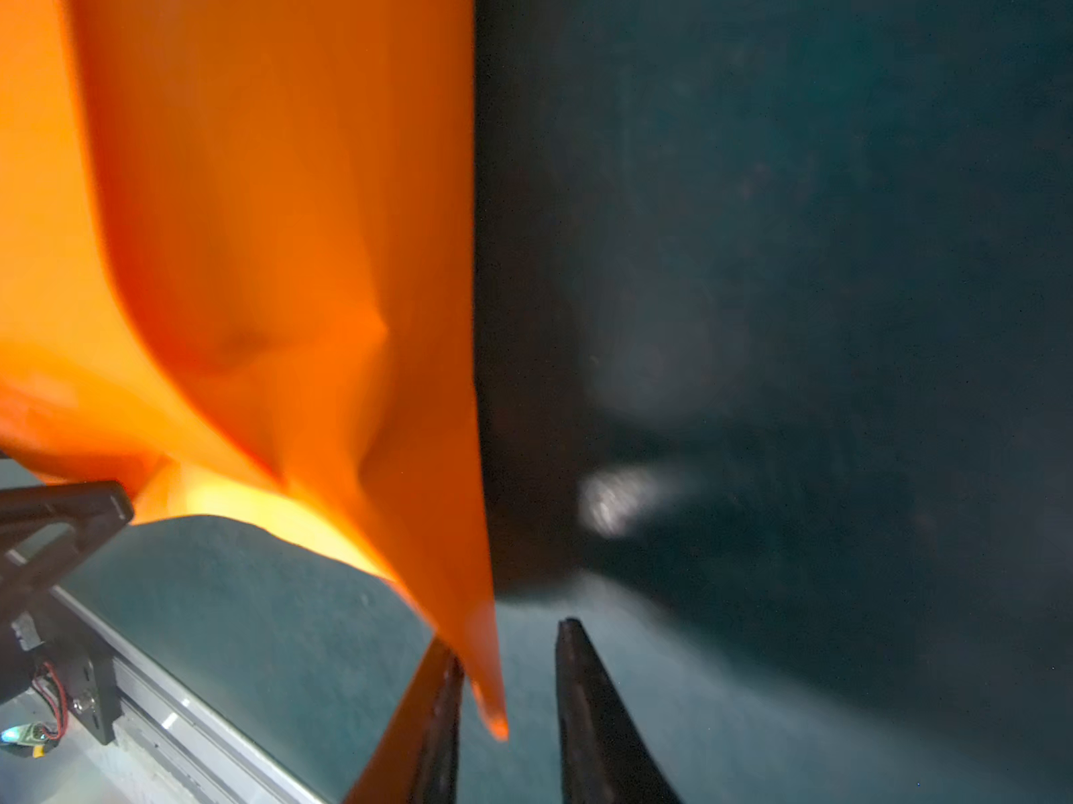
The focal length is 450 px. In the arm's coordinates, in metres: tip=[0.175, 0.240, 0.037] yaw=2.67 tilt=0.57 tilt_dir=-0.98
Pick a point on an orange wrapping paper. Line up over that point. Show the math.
Orange wrapping paper: at (157, 199)
Spot straight below the gripper: (496, 651)
Offset right in the picture ≈ -0.027 m
Offset up in the picture ≈ 0.079 m
Picture right, in the arm's axes = (cos(yaw), sin(yaw)) = (cos(2.67), sin(2.67)) = (-0.891, 0.454)
Picture up, in the arm's axes = (-sin(yaw), cos(yaw)) = (-0.454, -0.891)
Move = offset right × picture right + offset up × picture up = -0.027 × (-0.891, 0.454) + 0.079 × (-0.454, -0.891) = (-0.012, -0.083) m
New position = tip + move = (0.175, 0.240) + (-0.012, -0.083) = (0.163, 0.157) m
Distance to move = √((-0.012)² + (-0.083)²) = 0.084 m
Lined up before moving (within 0.02 m)? 0.084 ≥ 0.02, so no
